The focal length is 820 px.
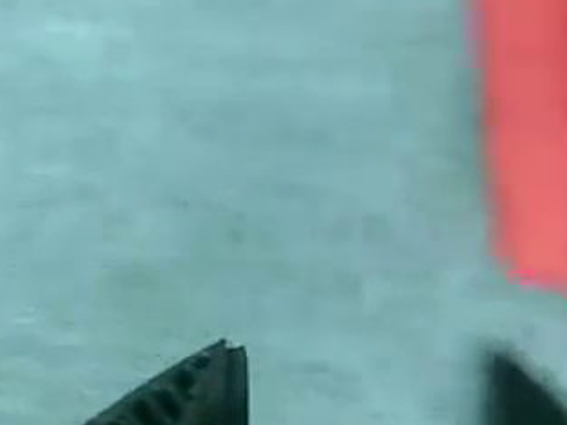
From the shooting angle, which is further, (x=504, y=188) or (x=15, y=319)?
(x=15, y=319)

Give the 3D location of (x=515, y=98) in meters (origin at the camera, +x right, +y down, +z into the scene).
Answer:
(0.055, -0.027, 0.193)

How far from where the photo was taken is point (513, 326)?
23.1 centimetres

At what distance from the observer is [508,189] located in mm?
198

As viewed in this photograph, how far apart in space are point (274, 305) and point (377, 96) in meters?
0.066

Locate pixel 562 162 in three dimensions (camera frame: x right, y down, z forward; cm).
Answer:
(6.6, -1.2, 19.2)

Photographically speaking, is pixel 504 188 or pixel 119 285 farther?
pixel 119 285

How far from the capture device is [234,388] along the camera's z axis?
12.7 cm

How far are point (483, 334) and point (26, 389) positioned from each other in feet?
0.451

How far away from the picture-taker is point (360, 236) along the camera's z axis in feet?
0.746

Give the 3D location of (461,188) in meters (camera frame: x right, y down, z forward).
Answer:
(0.048, -0.007, 0.222)

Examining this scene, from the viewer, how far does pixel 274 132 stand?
0.222m

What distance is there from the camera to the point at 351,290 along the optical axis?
0.232 m

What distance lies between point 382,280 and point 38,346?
0.104 metres

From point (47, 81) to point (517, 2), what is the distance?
0.122m

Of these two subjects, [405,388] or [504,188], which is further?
[405,388]

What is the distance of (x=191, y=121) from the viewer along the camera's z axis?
0.223 meters

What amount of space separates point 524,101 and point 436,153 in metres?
0.033

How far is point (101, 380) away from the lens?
0.244 metres

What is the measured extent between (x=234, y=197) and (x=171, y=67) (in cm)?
3.8

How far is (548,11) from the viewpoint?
0.189m
